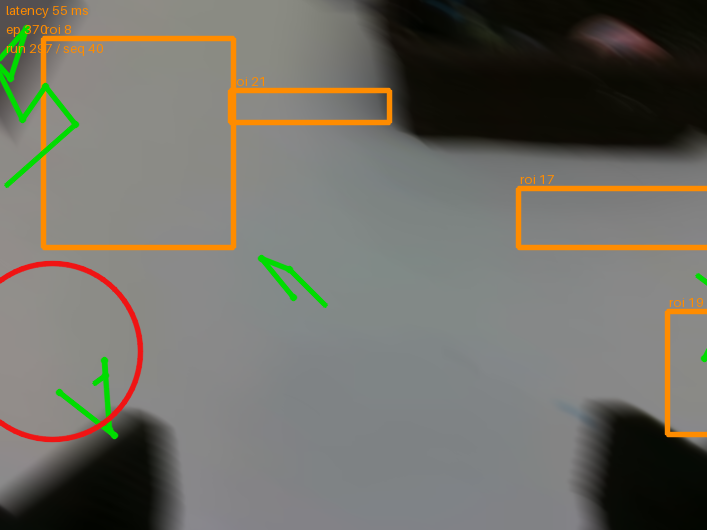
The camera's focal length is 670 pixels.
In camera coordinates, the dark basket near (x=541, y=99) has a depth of 48.9 centimetres.
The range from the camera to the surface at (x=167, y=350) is 41.3 centimetres.
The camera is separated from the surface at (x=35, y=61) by 58.8 centimetres.
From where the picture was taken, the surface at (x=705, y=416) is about 40.6 centimetres away.
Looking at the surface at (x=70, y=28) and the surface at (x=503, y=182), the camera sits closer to the surface at (x=503, y=182).
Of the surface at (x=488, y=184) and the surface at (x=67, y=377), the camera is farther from the surface at (x=488, y=184).
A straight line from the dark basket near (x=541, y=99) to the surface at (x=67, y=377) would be 36.7 centimetres long.
